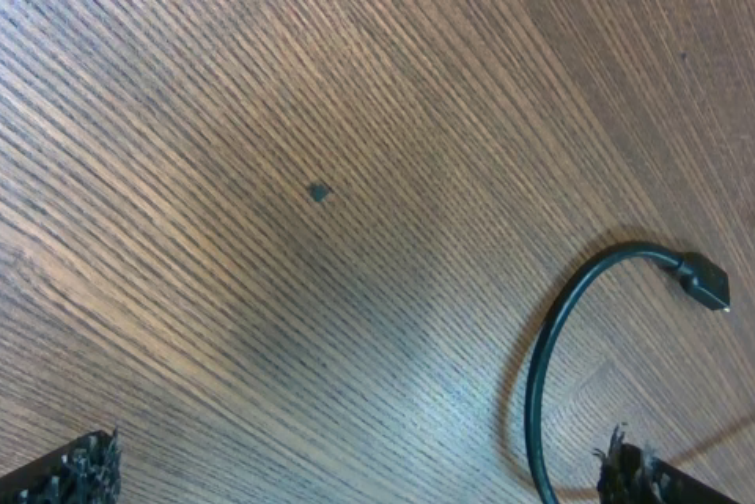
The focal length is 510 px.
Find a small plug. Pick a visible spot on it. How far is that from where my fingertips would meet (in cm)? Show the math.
Where the fingertips would meet: at (362, 465), depth: about 9.5 cm
Small plug: at (703, 281), depth: about 18.5 cm
Forward = object depth - fingertip depth = 18.5 - 9.5 = 9.0 cm
Right of the fingertips: about 12.4 cm
Down from the fingertips: about -3.5 cm
Distance = sqrt(forward^2 + right^2 + down^2) = sqrt(9.0^2 + 12.4^2 + (-3.5)^2) = 15.7 cm
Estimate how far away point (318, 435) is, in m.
0.16
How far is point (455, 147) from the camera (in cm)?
14.1
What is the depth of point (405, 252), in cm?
14.7
